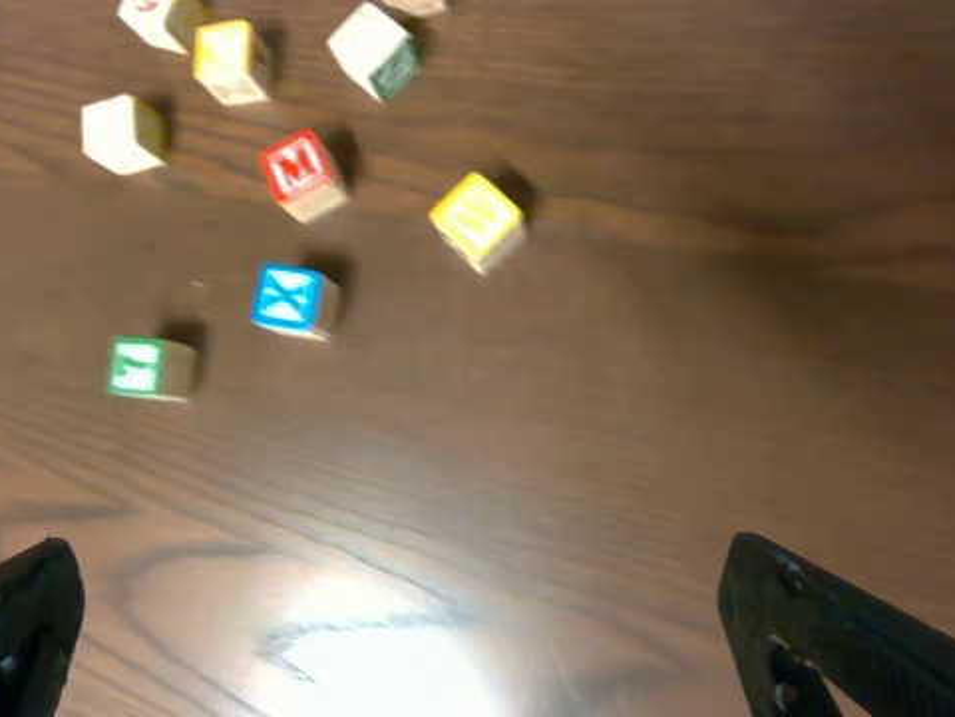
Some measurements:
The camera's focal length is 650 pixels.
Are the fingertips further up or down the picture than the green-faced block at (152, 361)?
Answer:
down
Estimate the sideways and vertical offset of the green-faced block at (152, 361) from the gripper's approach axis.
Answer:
4.7in left, 2.6in down
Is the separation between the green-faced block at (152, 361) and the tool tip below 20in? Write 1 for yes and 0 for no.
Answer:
1
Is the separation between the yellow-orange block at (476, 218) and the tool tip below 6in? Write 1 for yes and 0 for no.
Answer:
0
